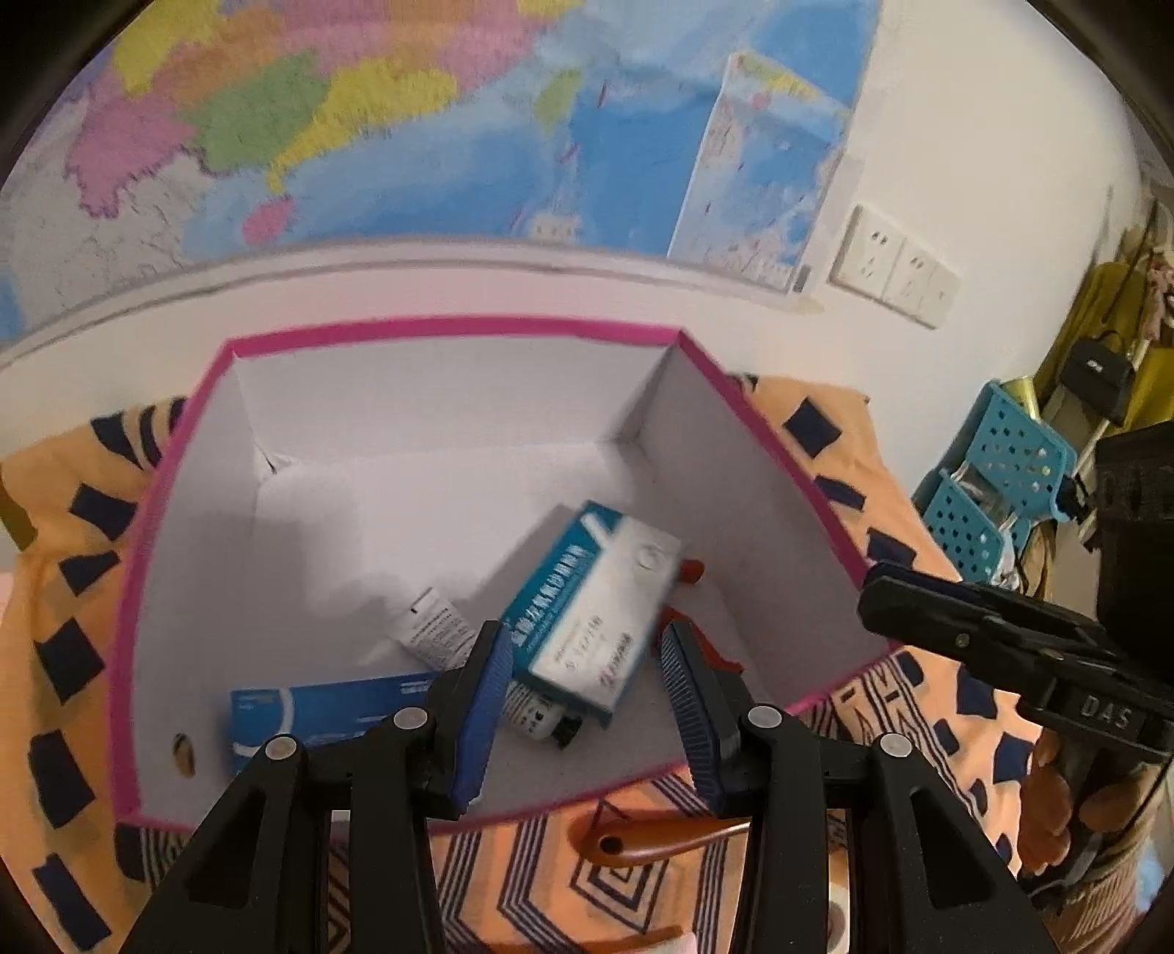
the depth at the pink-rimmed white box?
23.3 centimeters
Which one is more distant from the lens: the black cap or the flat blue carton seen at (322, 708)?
the black cap
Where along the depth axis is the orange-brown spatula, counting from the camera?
16.4 centimeters
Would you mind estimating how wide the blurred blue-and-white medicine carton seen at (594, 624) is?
6.6 centimeters
